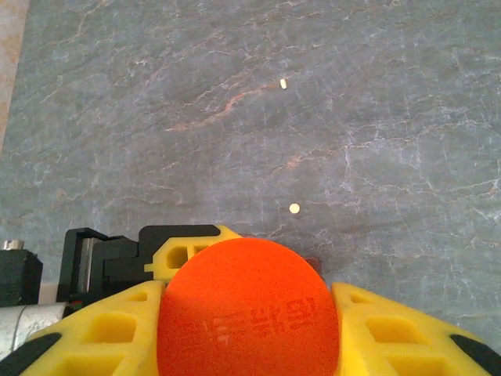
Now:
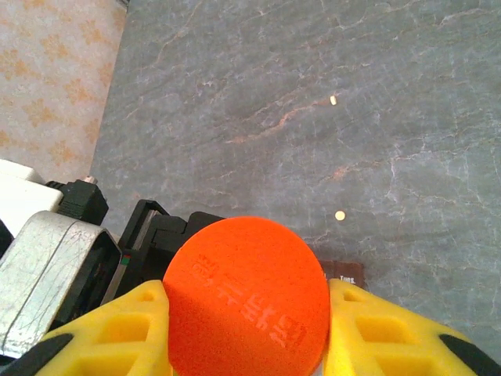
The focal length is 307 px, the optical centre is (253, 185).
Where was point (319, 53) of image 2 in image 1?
[267, 31]
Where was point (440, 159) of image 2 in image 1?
[393, 146]
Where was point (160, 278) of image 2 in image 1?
hidden
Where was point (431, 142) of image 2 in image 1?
[384, 129]
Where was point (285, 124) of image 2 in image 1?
[232, 109]
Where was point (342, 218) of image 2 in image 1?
[297, 211]
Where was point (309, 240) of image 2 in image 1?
[263, 235]
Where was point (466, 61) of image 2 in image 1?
[416, 45]
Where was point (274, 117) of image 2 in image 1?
[219, 102]
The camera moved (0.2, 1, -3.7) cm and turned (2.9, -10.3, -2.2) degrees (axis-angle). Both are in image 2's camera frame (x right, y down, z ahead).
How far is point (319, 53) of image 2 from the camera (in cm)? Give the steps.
Match in image 1: (267, 31)
Lens distortion: small
Corrected for the turn = (267, 31) rotated by (-2.9, 10.3, 2.2) degrees = (328, 48)
Shift in x = 328 − 319 = 9 px, too small to triangulate
Estimated depth ≈ 41.9 cm
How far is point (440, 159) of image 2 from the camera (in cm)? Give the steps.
Match in image 1: (393, 146)
Lens distortion: small
Corrected for the turn = (393, 146) rotated by (-2.9, 10.3, 2.2) degrees = (467, 165)
Shift in x = 467 − 440 = 27 px
Pixels from centre = 467 − 253 = 214 px
Depth = (focal length × move right − pixels from centre × move ahead) / shift = (307 × 0.2 − 214 × (-3.7)) / 27 = (61.4 − (-791.8)) / 27 = 853.2 / 27 = 31.6 cm
